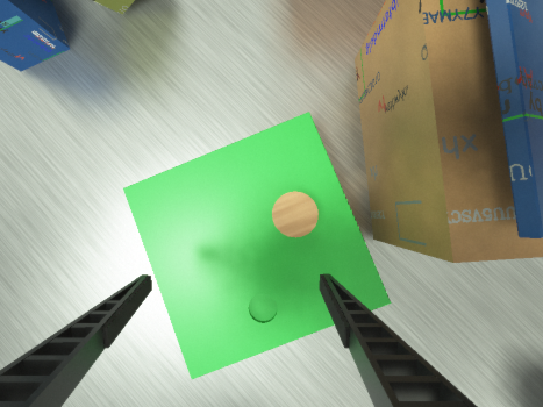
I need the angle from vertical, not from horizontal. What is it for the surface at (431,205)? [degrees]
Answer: 0
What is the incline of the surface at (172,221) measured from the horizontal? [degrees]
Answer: 0
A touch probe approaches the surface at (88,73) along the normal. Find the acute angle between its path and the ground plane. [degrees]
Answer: 90
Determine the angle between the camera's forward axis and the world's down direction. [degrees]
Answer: 2
